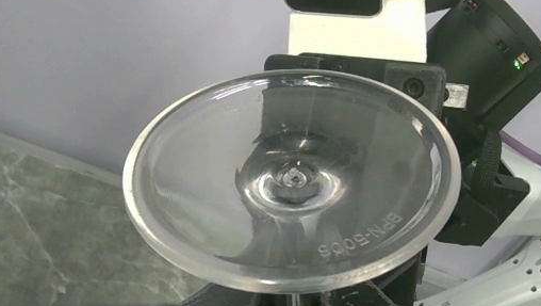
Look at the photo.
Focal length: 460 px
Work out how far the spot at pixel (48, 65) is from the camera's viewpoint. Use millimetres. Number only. 709
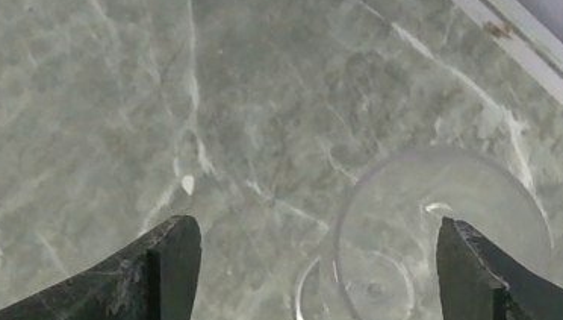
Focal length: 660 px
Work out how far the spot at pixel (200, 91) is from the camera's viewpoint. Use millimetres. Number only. 386
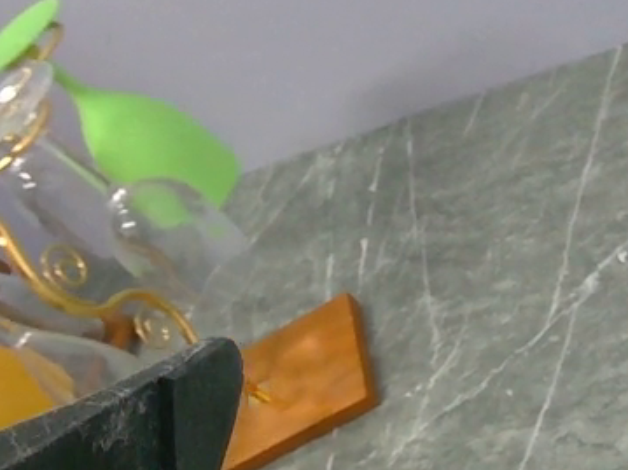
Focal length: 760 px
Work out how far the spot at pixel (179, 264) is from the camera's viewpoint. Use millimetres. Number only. 504
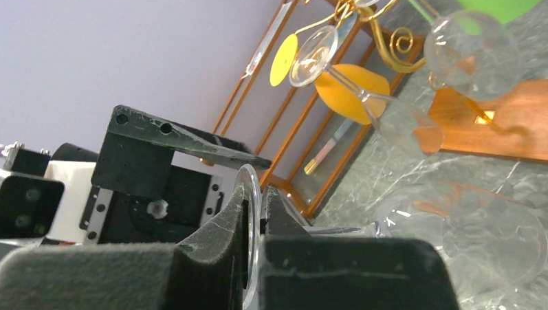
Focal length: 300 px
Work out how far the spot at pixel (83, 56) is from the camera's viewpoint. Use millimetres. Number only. 665
